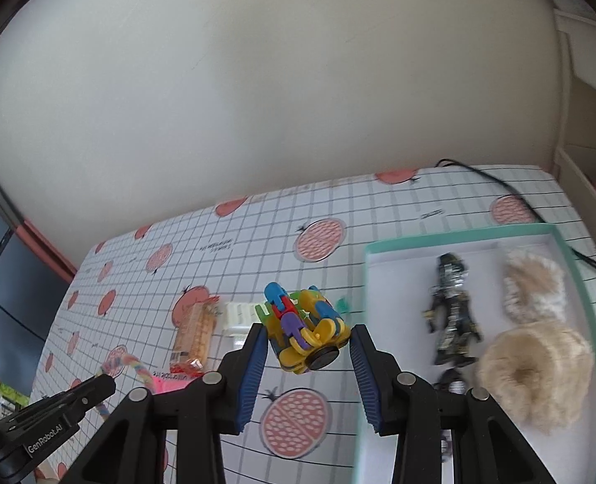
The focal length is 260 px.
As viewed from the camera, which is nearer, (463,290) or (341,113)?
(463,290)

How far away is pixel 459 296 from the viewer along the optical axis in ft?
0.568

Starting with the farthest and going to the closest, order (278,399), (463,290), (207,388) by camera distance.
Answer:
(278,399), (463,290), (207,388)

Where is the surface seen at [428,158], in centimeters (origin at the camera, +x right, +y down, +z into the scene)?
(22.8, -15.4, 39.4)

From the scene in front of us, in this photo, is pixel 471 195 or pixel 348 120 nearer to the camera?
pixel 471 195

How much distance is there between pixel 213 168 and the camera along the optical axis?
50.3 cm

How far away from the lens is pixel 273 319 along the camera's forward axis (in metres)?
0.118

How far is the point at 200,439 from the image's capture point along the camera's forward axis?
0.047 metres

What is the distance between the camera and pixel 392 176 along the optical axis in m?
0.350

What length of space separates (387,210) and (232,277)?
8.63 inches

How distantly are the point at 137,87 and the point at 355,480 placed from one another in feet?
2.145

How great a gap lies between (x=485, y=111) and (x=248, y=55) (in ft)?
1.295

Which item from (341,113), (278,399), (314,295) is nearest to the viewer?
(314,295)

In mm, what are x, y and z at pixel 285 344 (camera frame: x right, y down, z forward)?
(-6, 46, 110)

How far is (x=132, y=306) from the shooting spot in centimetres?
37.9

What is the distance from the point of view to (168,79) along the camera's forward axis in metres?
0.358

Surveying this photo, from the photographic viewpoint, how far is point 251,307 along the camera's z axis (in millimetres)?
234

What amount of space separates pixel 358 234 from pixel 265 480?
0.283 metres

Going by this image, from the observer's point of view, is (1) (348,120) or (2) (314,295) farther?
(1) (348,120)

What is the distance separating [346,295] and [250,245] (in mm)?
168

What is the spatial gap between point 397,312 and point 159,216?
0.669 metres

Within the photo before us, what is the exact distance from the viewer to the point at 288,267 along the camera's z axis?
306mm

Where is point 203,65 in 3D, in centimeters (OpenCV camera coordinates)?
(-16.3, -30.6, 33.7)
